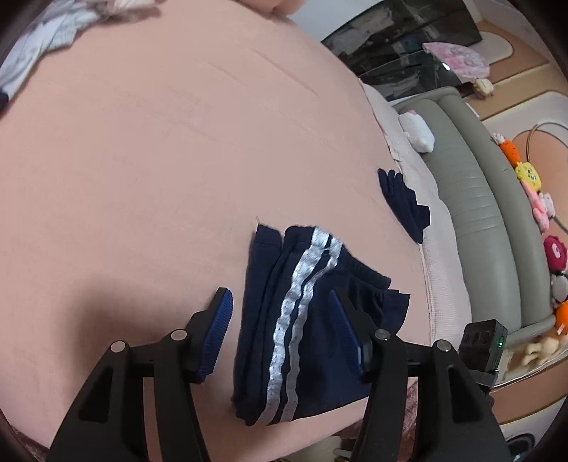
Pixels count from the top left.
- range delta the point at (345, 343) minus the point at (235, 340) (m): -0.034
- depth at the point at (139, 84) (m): 0.119
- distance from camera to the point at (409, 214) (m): 0.445
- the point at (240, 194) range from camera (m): 0.160
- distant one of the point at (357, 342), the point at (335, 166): point at (335, 166)
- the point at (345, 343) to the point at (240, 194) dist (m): 0.123
